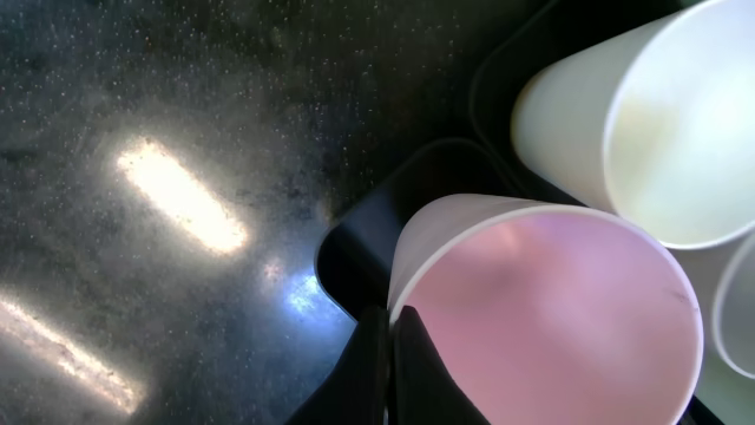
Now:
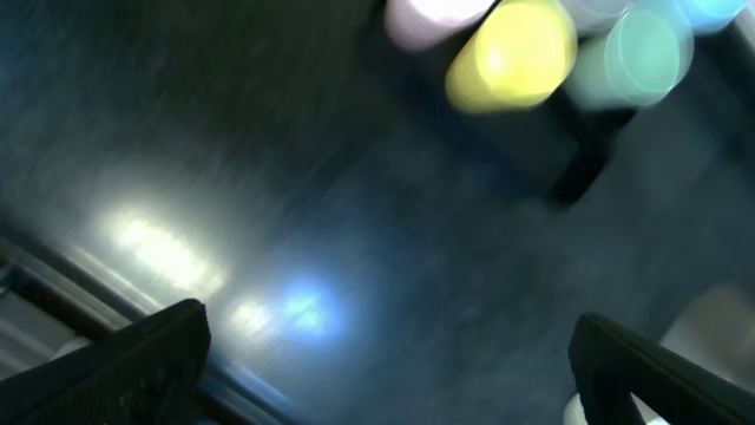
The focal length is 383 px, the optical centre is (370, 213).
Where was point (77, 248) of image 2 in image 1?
out of view
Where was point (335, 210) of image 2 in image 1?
out of view
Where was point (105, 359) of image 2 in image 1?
on the gripper
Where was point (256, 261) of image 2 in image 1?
out of view
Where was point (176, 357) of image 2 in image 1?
on the gripper
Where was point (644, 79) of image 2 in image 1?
out of view
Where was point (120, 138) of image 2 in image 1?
out of view
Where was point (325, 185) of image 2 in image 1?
out of view
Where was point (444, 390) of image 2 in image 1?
out of view
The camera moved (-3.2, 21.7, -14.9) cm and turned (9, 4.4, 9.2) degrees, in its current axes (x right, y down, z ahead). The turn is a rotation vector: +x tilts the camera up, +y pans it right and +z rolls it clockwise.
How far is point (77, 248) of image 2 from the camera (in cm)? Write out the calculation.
In image 1: out of view, so can't triangulate
Depth ≈ 29.4 cm
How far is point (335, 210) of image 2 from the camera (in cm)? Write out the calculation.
In image 1: out of view, so can't triangulate
Depth ≈ 34.1 cm
